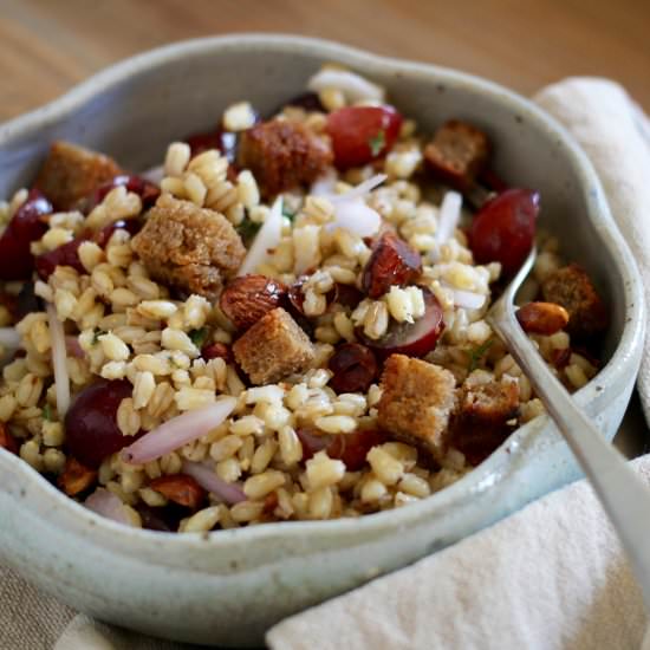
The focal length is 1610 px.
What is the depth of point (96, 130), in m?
0.458
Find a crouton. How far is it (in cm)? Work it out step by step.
Pixel: (189, 247)
Endpoints: (145, 222), (235, 272)
Apparent size = sqrt((235 - 145)^2 + (272 - 222)^2) = 103 px
Physical size: about 2.5 cm
Distance = focal length * physical size / apparent size = 1610 * 2.5 / 103 = 39.1 cm
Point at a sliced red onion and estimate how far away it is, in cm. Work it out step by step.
Pixel: (179, 431)
Endpoints: (124, 460), (236, 401)
Apparent size = sqrt((236 - 124)^2 + (460 - 401)^2) = 127 px
Physical size: about 2.9 cm
Distance = focal length * physical size / apparent size = 1610 * 2.9 / 127 = 36.8 cm
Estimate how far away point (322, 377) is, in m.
0.374
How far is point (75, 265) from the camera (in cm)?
40.4
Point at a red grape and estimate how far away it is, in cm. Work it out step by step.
Pixel: (411, 332)
Endpoints: (376, 352), (441, 314)
Apparent size = sqrt((441 - 376)^2 + (352 - 314)^2) = 75 px
Physical size: about 1.8 cm
Distance = focal length * physical size / apparent size = 1610 * 1.8 / 75 = 38.6 cm
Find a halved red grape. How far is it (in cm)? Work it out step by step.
Pixel: (97, 422)
Endpoints: (84, 463), (110, 381)
Apparent size = sqrt((110 - 84)^2 + (463 - 381)^2) = 86 px
Physical size: about 2.0 cm
Distance = focal length * physical size / apparent size = 1610 * 2.0 / 86 = 37.4 cm
